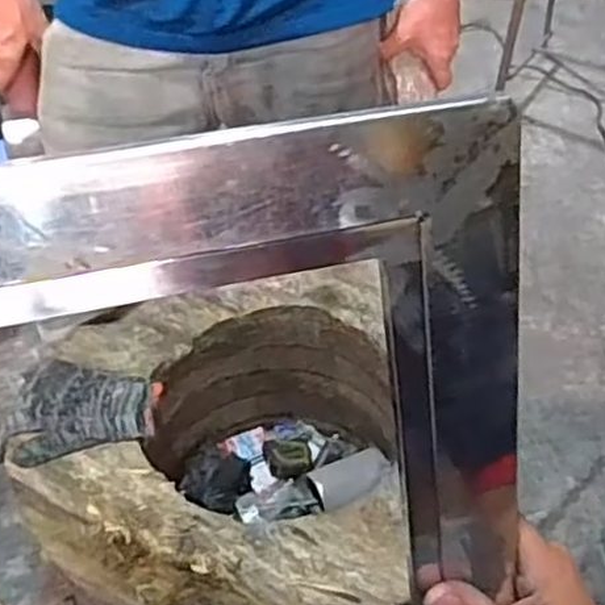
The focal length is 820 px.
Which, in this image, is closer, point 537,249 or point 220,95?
point 220,95

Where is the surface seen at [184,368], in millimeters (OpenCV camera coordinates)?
(-142, 84, 1059)

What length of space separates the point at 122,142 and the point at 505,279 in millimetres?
694

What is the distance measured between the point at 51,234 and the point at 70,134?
687mm

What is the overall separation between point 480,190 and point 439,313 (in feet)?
0.174

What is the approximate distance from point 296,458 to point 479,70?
1449 millimetres

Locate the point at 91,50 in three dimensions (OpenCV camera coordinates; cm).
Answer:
(-21.5, -26.3, 89.5)

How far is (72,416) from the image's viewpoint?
91.5 cm

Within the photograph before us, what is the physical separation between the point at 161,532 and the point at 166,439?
0.266 metres

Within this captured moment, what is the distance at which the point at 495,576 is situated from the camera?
401 mm

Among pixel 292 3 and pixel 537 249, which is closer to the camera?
pixel 292 3

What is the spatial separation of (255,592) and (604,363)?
3.172 ft

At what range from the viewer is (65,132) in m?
0.929

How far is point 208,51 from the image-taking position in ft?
2.896

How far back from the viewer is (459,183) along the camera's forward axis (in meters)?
0.296

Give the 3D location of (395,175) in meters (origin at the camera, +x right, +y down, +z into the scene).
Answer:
(0.034, -0.045, 0.291)

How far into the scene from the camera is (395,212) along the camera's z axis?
0.297m

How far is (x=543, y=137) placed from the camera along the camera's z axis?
6.613 ft

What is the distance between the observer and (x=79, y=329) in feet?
3.453

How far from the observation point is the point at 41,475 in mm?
854
